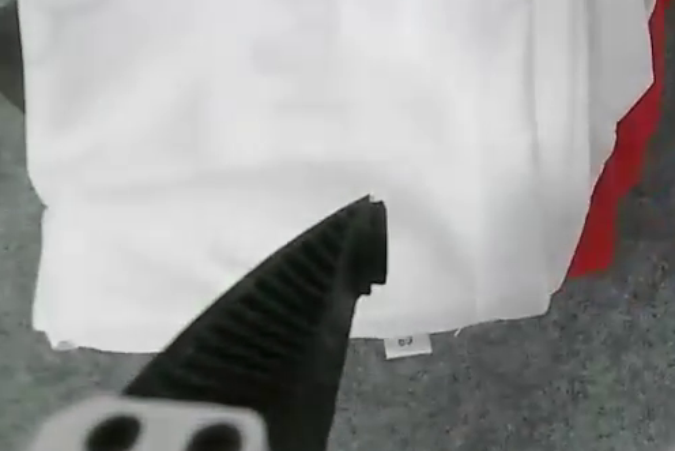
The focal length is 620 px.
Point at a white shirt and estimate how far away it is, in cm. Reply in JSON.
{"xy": [298, 61], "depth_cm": 17.1}
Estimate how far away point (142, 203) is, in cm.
17.2
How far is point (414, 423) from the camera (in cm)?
24.7
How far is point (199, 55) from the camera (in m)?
0.17
